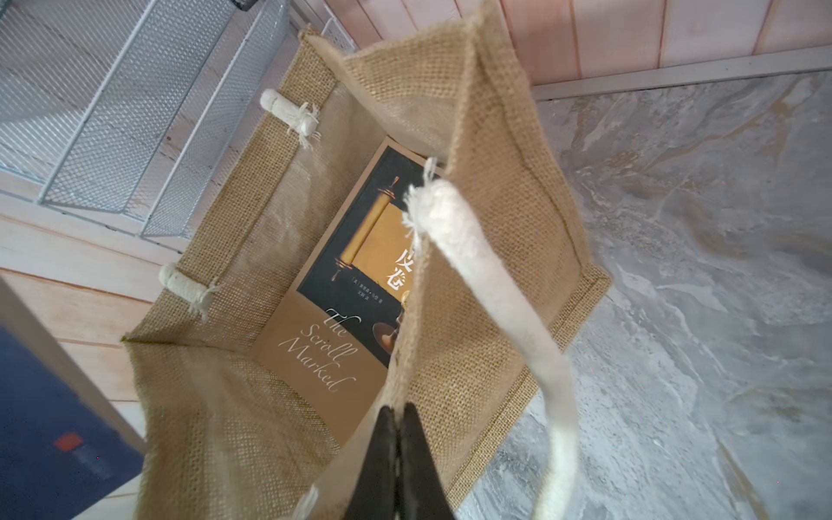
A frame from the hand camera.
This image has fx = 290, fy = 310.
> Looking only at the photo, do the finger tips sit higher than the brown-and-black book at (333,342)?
no
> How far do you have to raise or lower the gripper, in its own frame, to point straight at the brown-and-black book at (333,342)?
down 7.5 cm
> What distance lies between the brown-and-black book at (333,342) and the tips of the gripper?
about 15.1 cm
